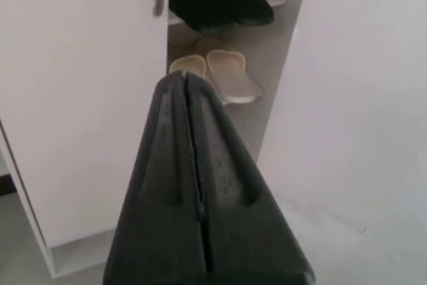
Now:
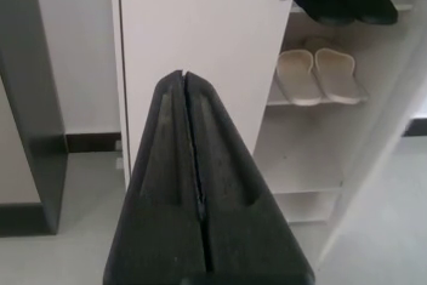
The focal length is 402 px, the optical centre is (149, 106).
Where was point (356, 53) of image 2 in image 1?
[245, 49]
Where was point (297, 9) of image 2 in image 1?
[176, 20]
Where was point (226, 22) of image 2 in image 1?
[101, 49]
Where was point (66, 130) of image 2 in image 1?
out of view
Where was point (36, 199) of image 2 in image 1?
out of view
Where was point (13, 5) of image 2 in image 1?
out of view
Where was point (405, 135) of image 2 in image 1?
hidden
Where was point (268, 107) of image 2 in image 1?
hidden
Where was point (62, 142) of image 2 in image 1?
out of view
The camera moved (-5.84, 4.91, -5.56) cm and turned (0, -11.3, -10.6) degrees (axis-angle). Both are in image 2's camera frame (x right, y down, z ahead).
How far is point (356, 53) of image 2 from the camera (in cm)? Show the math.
In image 1: (245, 49)
Lens distortion: small
With the camera's turn undone = (245, 49) rotated by (0, 11.3, 10.6) degrees = (344, 73)
Parallax in y = 73 - 53 = 20 px
Pixels from centre = 73 - 106 = -33 px
Depth = (focal length * move down - pixels from centre * move ahead) / parallax = (402 * 4.91 - (-33) * (-5.56)) / 20 = (1973.82 - 183.48) / 20 = 1790.34 / 20 = 89.5 cm
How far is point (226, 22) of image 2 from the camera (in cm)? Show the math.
In image 1: (101, 49)
Lens distortion: small
With the camera's turn undone = (101, 49) rotated by (0, 11.3, 10.6) degrees = (191, 49)
Parallax in x = 191 - 226 = -35 px
Pixels from centre = 191 - 149 = 42 px
Depth = (focal length * move right - pixels from centre * move ahead) / parallax = (402 * (-5.84) - 42 * (-5.56)) / (-35) = (-2347.68 - (-233.52)) / (-35) = -2114.16 / (-35) = 60.4 cm
